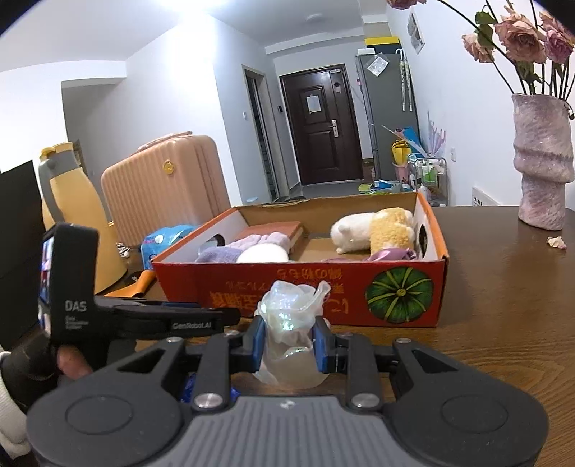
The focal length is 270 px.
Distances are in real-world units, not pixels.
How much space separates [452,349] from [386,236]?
6.12 inches

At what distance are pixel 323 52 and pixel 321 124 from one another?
4.516 feet

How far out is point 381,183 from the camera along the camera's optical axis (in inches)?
104.98

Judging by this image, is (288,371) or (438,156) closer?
(288,371)

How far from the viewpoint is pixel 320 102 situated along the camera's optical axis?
13.281 ft

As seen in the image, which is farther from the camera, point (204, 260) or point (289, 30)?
point (289, 30)

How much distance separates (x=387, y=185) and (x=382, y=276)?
8.952ft

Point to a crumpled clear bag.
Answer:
(289,323)

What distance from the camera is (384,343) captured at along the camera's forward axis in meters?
0.21

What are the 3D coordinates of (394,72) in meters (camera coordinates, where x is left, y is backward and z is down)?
(-1.106, -2.143, -1.972)

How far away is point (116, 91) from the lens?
8.380 ft

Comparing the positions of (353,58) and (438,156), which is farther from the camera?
(353,58)

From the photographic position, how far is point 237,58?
269.8 centimetres

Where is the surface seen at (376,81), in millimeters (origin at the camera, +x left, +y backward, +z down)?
(-929, -2260, -1883)

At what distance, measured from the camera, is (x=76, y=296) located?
0.13 m

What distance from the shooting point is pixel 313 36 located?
10.571 feet

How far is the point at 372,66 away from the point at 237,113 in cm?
163.3

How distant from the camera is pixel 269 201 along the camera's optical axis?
11.883 feet
